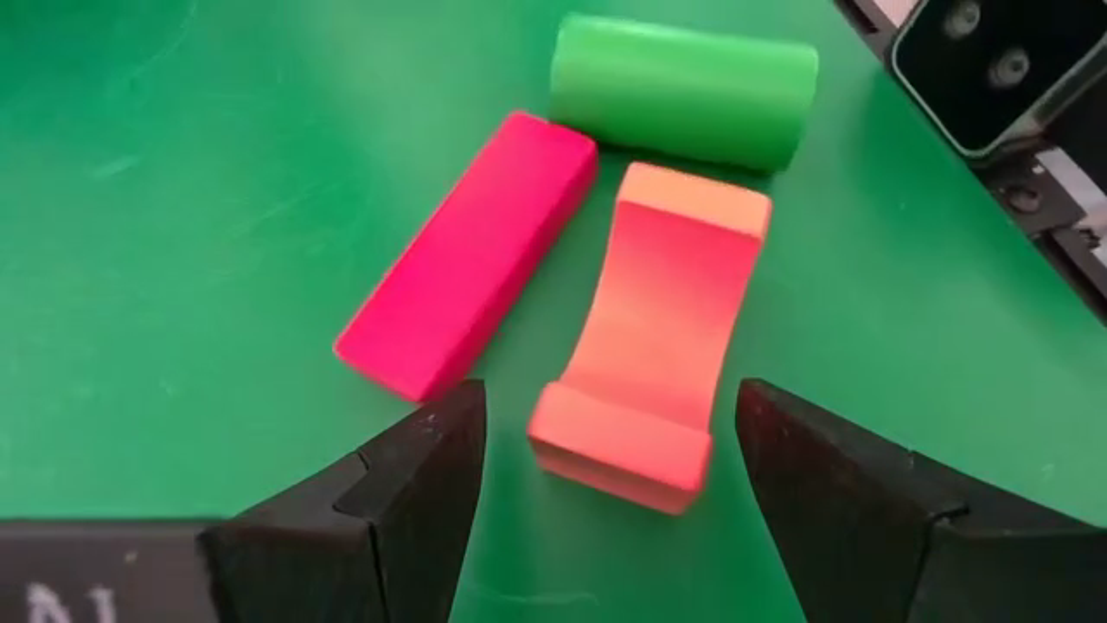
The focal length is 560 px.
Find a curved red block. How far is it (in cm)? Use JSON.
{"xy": [649, 329], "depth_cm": 10.9}
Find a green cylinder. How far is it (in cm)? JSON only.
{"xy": [684, 87], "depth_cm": 12.5}
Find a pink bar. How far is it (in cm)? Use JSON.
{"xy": [473, 246], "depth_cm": 12.5}
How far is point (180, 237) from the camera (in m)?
0.148
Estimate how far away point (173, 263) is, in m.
0.145
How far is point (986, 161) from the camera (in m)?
0.137
